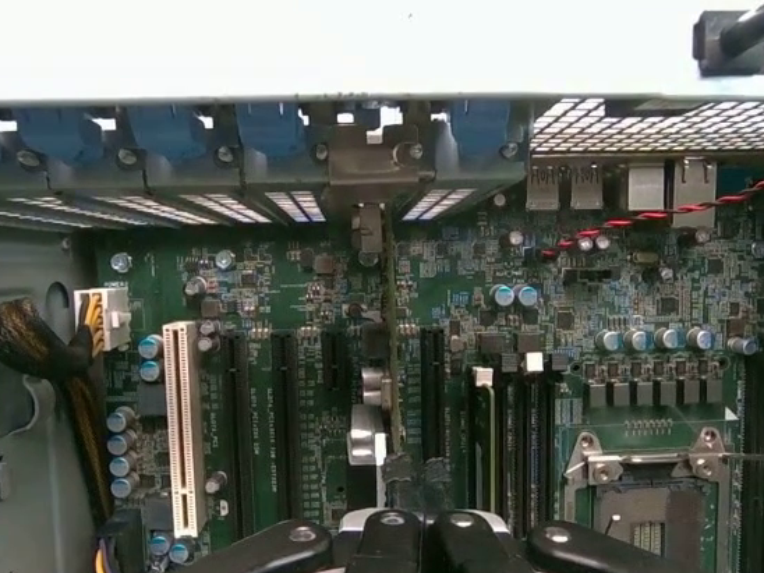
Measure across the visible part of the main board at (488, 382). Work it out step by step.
Actual span ≈ 27.5 cm
Edge pixels: (105, 381), (745, 384)
Apparent span = √((745 - 105)² + (384 - 381)²) = 640 px
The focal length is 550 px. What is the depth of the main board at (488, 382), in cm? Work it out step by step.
Distance = focal length × actual span / apparent span = 550 × 27.5 / 640 = 23.6 cm
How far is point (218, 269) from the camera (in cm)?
22.5
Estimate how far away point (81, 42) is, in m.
0.075
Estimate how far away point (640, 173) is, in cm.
20.5
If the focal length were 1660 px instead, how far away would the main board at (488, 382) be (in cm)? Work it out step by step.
Distance = focal length × actual span / apparent span = 1660 × 27.5 / 640 = 71.3 cm
